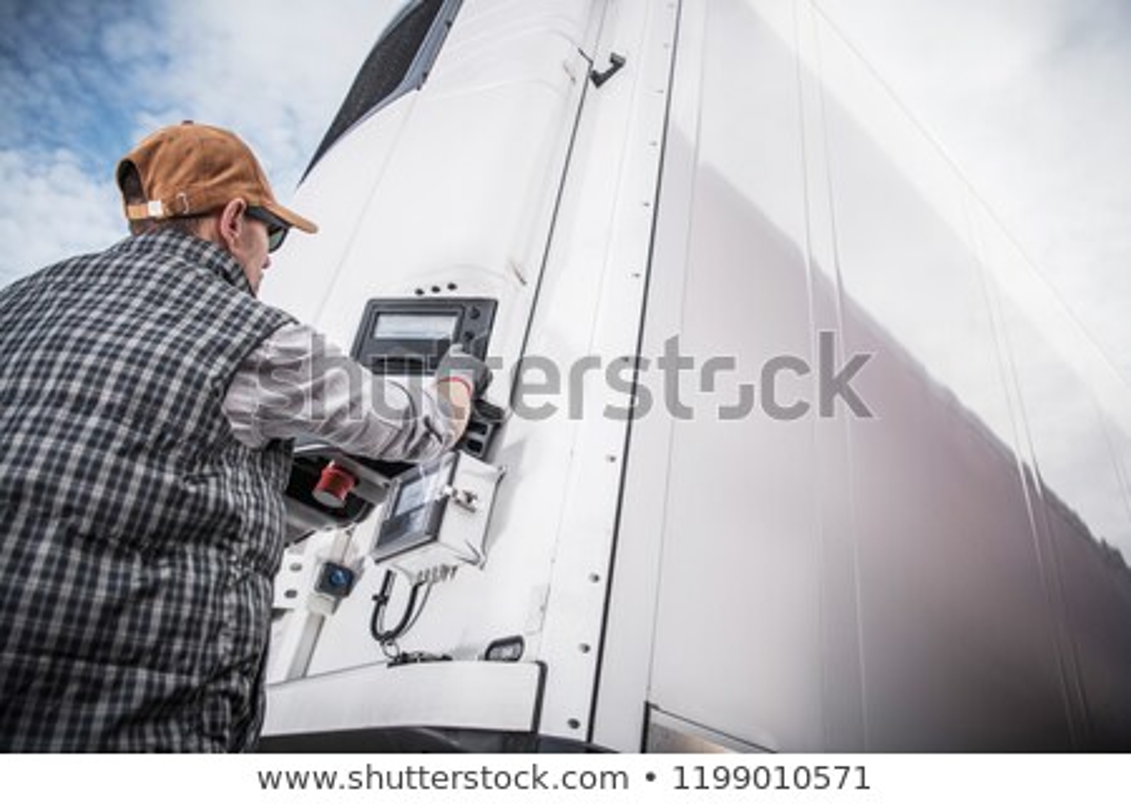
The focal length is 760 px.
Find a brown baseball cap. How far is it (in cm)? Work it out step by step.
Location: (199, 177)
Edges: (119, 162), (317, 227)
Apparent span = √((317 − 119)² + (227 − 162)²) = 208 px
Actual span ≈ 26.0 cm
Distance from the camera = focal length × actual span ÷ apparent span = 760 × 26.0 ÷ 208 = 95.0 cm
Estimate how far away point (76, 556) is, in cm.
67.3
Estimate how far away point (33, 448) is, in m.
0.691
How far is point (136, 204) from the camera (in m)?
0.942
